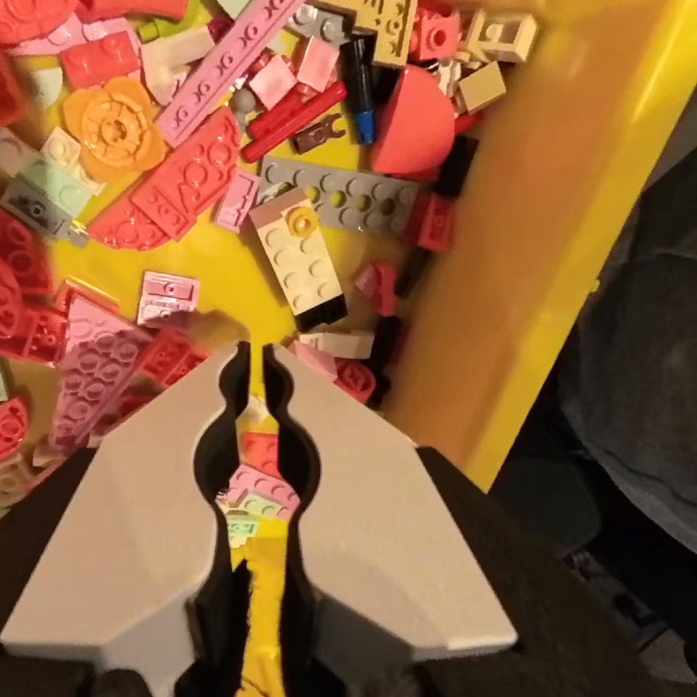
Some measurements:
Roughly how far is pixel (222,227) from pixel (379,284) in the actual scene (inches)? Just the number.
2.0
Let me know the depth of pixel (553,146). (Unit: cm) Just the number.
14.5
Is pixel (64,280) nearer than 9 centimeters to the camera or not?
No
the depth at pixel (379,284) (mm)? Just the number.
173
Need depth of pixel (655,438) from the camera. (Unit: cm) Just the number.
28.4
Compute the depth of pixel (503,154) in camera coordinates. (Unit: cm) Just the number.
15.9
